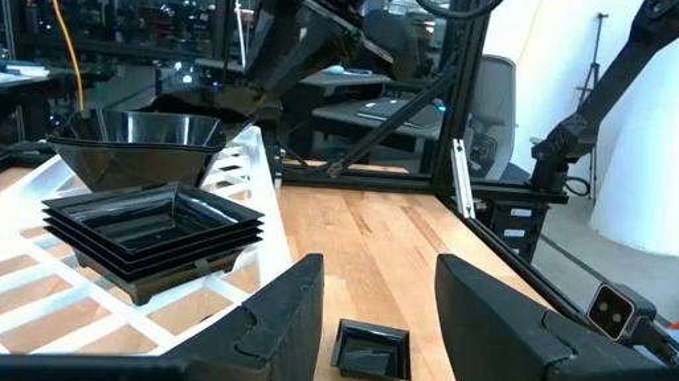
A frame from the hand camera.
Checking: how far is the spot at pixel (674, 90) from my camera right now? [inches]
96.3 inches, roughly.
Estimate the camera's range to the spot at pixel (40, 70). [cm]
I'd say 205.8 centimetres.
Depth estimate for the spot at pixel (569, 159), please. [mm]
About 843 millimetres.
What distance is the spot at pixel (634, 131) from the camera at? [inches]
Roughly 104.7 inches.
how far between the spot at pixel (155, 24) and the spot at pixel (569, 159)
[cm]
About 348.9 centimetres, straight-line.
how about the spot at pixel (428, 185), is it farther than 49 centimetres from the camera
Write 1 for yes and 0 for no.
1
